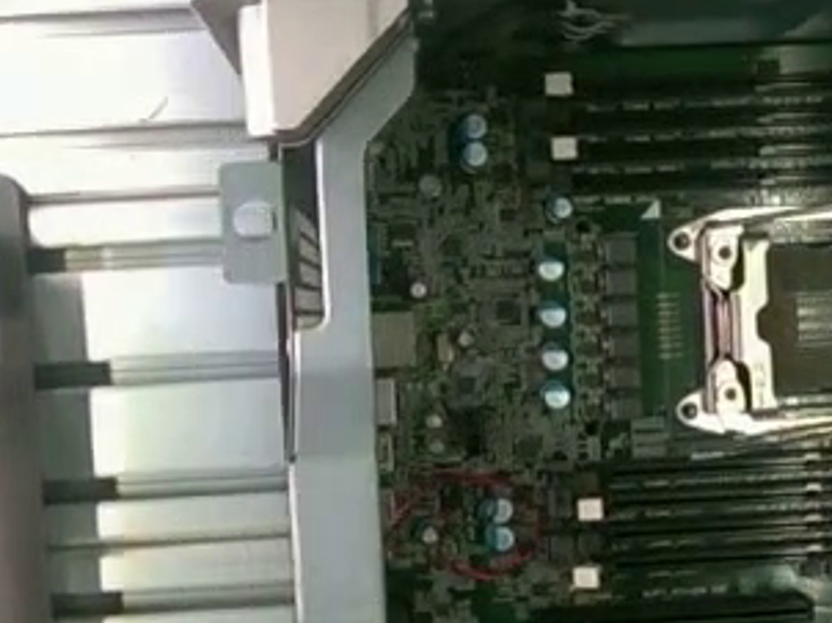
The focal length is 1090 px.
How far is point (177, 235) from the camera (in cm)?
37.3
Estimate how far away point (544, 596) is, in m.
0.363
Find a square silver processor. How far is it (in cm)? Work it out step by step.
Pixel: (827, 299)
Edges: (818, 208), (830, 428)
Apparent size = √((830 - 818)² + (428 - 208)²) = 220 px
Actual size ≈ 7.3 cm
Distance from the camera = focal length × actual size / apparent size = 1090 × 7.3 / 220 = 36.2 cm
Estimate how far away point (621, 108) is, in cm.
35.4
